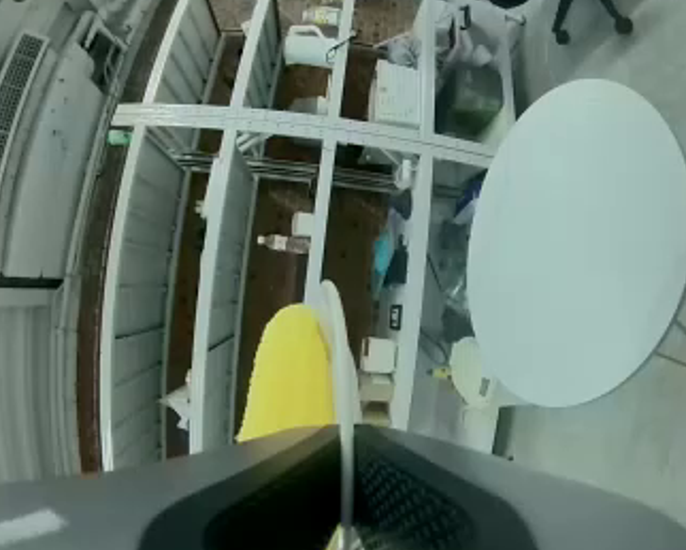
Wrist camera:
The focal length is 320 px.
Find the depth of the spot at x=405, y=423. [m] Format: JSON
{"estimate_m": 1.24}
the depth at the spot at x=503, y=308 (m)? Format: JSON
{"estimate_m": 0.53}
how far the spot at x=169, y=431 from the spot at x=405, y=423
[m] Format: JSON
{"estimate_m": 1.48}
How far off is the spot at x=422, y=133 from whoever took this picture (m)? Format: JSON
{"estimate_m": 1.29}
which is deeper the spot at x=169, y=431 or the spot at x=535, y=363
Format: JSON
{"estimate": "spot at x=169, y=431"}
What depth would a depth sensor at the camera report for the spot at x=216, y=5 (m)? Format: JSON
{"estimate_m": 1.88}
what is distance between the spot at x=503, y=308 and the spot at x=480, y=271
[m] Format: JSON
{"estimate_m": 0.11}
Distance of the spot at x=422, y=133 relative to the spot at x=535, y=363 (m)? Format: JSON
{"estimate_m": 1.14}
